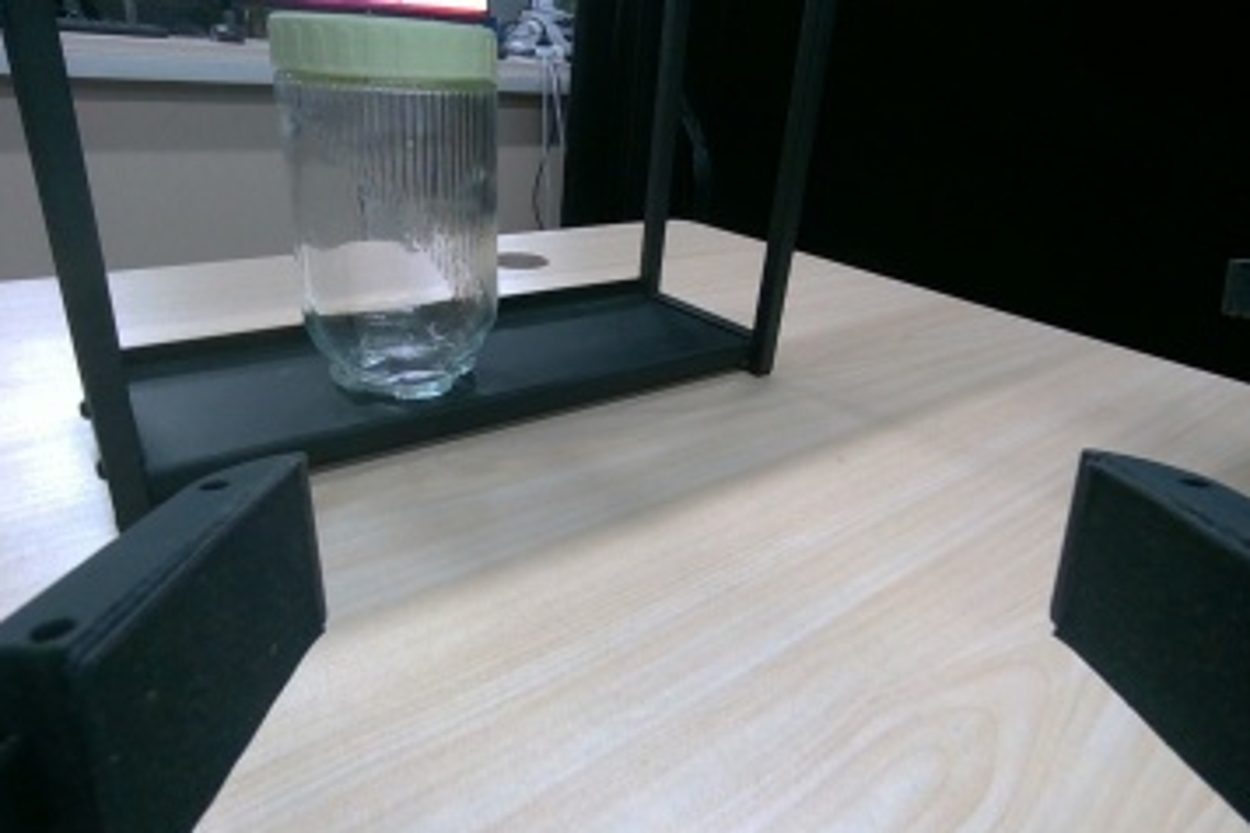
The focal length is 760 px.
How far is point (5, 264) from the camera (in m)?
1.371
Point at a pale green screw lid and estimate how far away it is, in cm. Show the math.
Pixel: (320, 43)
Opposite edges: (270, 42), (493, 53)
Apparent span = √((493 − 270)² + (53 − 42)²) = 223 px
Real span ≈ 7.4 cm
Depth = focal length × real span / apparent span = 760 × 7.4 / 223 = 25.2 cm
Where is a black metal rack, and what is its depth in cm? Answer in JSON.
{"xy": [218, 400], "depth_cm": 30.3}
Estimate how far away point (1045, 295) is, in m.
0.865
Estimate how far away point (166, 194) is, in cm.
147.8
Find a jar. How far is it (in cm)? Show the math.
Pixel: (383, 78)
Opposite edges: (292, 204), (495, 204)
Apparent span = 495 − 292 = 203 px
Real span ≈ 7.2 cm
Depth = focal length × real span / apparent span = 760 × 7.2 / 203 = 27.0 cm
